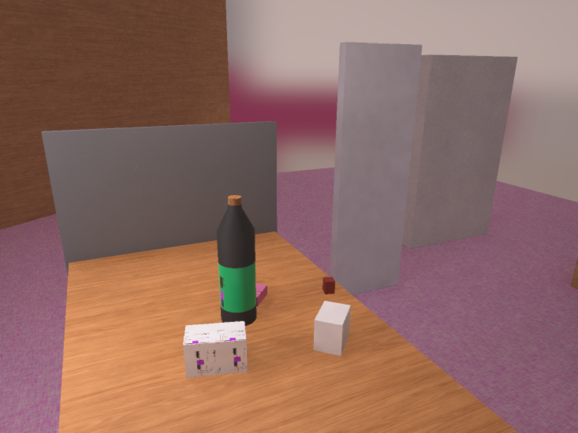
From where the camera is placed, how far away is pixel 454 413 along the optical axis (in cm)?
76.8

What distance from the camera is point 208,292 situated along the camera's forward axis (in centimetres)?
118.4

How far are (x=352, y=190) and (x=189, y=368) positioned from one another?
1.79 metres

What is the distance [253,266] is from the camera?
1002 millimetres

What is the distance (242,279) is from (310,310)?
0.22m

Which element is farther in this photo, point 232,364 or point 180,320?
point 180,320

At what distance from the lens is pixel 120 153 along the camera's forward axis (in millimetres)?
1339

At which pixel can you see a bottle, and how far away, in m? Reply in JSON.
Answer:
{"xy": [236, 264], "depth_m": 0.972}

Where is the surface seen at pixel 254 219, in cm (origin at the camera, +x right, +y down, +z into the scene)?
(-13.0, 1.1, 160.1)

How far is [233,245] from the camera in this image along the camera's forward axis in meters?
0.96

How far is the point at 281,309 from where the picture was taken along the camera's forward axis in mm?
1104

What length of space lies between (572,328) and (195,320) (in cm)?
226.3

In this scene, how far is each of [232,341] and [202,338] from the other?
60 mm

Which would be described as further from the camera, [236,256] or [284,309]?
[284,309]

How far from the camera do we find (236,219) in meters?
0.96

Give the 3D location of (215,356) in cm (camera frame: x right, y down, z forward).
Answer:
(-14.5, 27.7, 84.5)

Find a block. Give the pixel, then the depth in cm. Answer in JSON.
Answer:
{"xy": [328, 285], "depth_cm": 117.1}

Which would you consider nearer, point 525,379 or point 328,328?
point 328,328

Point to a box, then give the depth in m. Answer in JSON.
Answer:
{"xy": [215, 349], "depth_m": 0.840}

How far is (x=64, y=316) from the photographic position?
2458 mm
